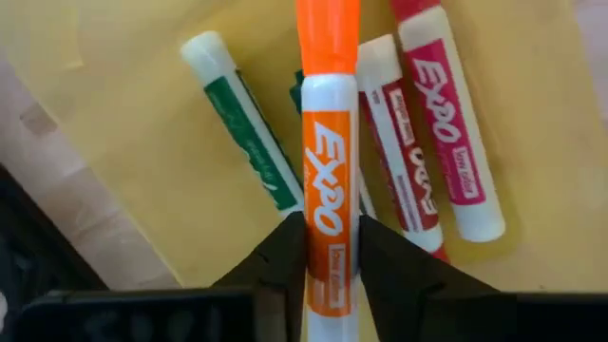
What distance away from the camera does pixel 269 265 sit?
0.223 ft

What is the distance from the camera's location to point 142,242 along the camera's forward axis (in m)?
0.210

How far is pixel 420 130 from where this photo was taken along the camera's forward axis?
0.439ft

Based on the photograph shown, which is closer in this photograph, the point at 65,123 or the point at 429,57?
the point at 429,57

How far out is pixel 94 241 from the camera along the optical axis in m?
0.221

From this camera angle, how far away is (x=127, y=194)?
0.635ft

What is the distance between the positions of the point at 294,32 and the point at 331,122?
0.065m

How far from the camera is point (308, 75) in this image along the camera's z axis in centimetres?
8.8

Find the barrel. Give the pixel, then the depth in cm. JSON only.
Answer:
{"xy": [330, 249], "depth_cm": 9.1}

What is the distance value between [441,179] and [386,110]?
0.047m

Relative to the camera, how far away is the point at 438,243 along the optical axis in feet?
0.440

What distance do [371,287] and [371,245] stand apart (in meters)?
0.013

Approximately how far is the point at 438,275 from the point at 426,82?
0.077 metres

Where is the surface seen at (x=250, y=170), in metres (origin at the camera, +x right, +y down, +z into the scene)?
(-0.030, -0.002, 0.164)

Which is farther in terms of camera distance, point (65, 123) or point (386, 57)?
point (65, 123)

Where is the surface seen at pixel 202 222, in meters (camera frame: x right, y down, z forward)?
(-0.064, 0.030, 0.190)

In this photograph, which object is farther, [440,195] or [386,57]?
[440,195]

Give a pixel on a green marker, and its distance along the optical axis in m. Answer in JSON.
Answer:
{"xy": [242, 134], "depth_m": 0.127}

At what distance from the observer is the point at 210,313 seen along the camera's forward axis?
36 mm
